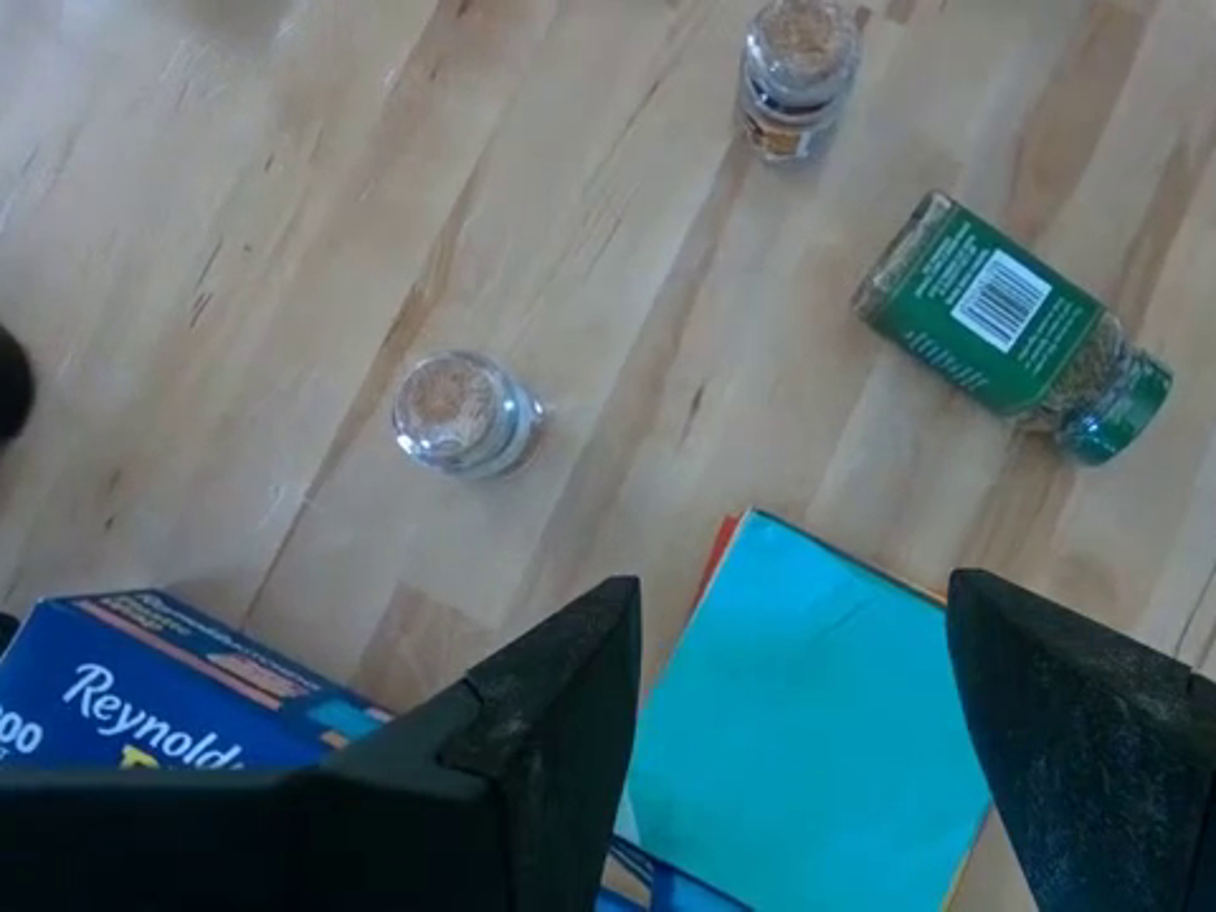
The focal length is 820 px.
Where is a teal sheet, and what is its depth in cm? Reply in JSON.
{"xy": [804, 659], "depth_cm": 29.7}
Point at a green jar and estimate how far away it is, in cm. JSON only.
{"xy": [1014, 325], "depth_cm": 27.8}
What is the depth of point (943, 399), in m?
0.321
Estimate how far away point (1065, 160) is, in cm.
32.9
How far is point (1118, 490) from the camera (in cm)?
32.0
